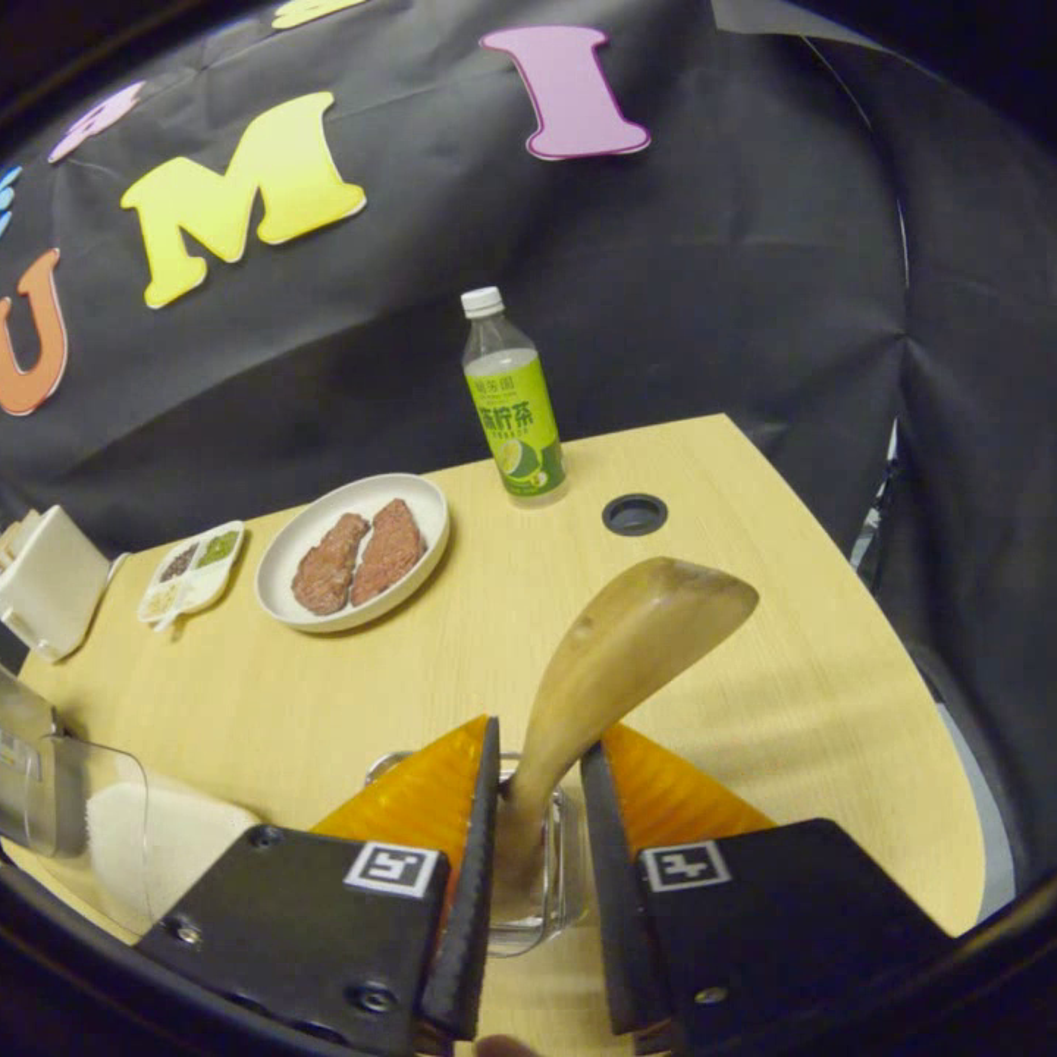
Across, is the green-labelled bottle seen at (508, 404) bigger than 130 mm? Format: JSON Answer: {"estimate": false}
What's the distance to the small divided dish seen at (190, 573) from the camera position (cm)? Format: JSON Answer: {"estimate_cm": 46.5}
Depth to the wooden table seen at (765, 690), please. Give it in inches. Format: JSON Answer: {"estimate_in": 9.4}
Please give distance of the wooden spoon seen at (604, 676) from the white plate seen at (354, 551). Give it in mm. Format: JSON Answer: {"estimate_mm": 386}
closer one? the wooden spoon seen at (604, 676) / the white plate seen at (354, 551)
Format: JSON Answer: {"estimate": "wooden spoon"}
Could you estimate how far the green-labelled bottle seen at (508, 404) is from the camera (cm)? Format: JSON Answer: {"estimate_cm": 35.8}
